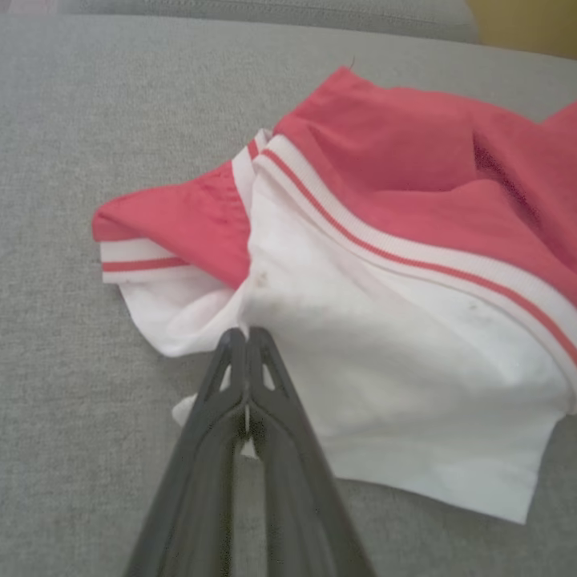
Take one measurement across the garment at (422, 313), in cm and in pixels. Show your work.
Physical size ~ 15.4 cm
Opposite edges: (409, 491), (440, 94)
Size in pixels = sqrt((440 - 409)**2 + (491 - 94)**2) = 398 px
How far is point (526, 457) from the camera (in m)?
0.126
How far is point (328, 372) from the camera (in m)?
0.116
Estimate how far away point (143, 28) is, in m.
0.284
